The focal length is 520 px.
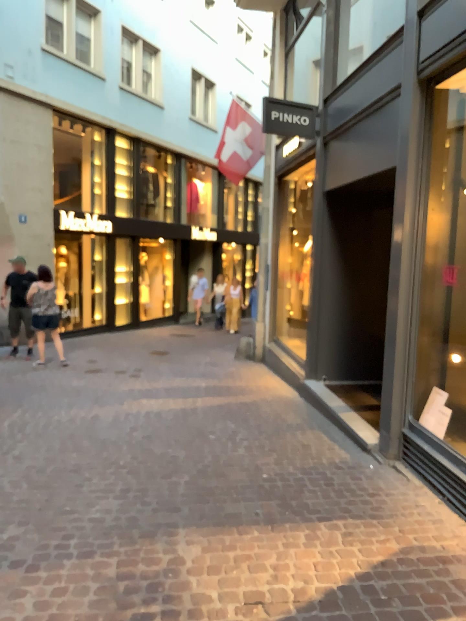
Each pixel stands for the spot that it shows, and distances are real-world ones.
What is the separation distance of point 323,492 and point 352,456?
31.6 inches

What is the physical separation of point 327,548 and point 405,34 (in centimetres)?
348

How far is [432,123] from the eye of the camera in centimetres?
376

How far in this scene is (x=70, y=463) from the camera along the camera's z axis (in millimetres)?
3836

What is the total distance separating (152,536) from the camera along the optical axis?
2.73 meters

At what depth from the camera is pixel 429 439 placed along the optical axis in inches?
142

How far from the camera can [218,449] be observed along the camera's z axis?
4227 millimetres

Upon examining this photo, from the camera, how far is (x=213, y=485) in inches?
136

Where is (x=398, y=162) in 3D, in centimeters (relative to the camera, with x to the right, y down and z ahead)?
(125, -106, 394)

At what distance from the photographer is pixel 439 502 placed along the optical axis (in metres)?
3.22

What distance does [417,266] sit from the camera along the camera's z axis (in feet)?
12.6

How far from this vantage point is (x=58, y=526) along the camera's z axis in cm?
284

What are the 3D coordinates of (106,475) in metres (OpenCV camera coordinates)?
(-0.86, 1.18, 3.61)

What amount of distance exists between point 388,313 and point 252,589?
7.93 feet

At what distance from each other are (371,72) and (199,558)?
13.8ft

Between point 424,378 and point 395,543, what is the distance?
1592 mm

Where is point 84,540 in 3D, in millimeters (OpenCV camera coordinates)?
(-752, 1214, 2678)
